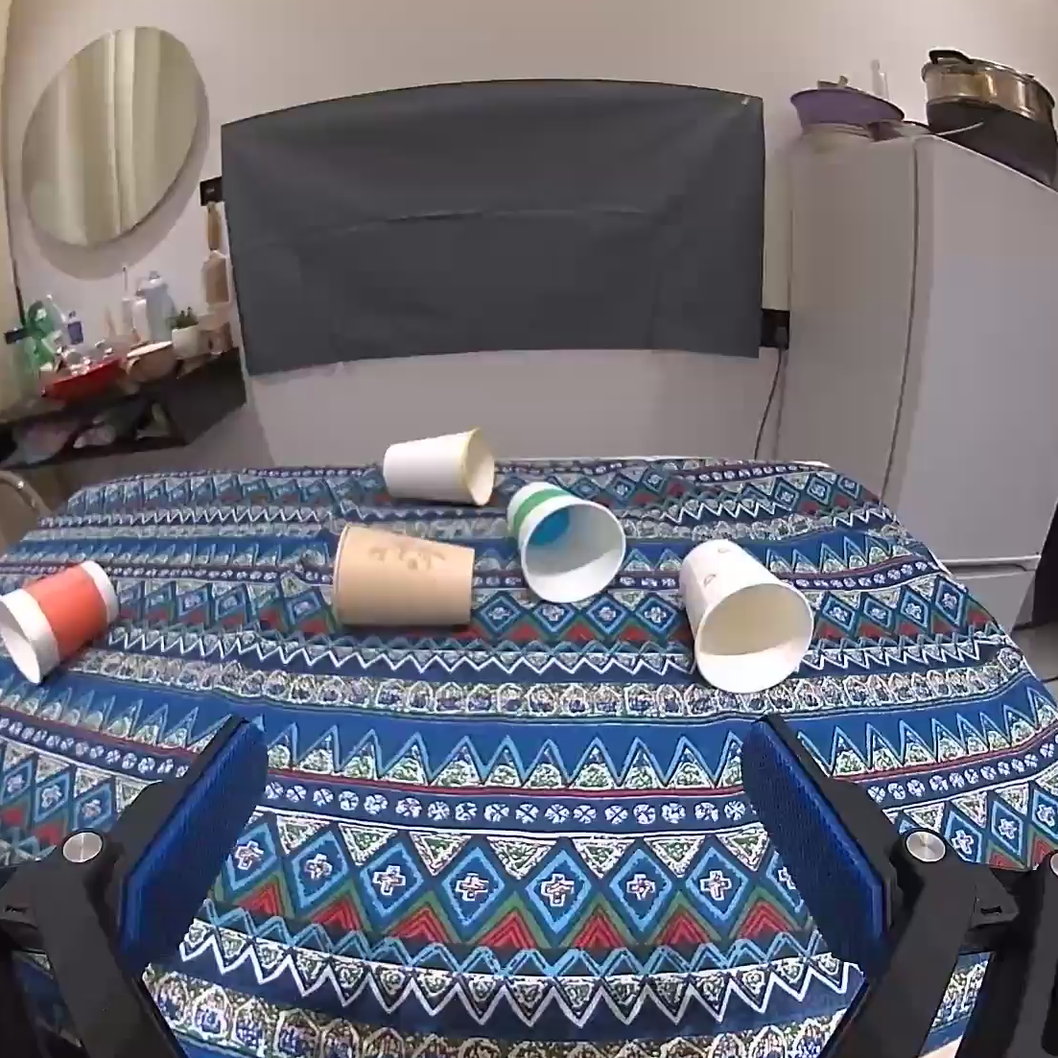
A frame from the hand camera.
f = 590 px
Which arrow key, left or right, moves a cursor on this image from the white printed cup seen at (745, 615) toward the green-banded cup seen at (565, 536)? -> Left
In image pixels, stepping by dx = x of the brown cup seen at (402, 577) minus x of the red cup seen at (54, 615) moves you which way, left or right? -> Right
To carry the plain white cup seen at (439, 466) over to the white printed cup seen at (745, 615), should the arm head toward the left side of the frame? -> No
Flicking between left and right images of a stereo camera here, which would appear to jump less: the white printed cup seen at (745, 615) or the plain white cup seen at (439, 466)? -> The plain white cup
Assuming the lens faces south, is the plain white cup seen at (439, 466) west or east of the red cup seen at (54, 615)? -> West
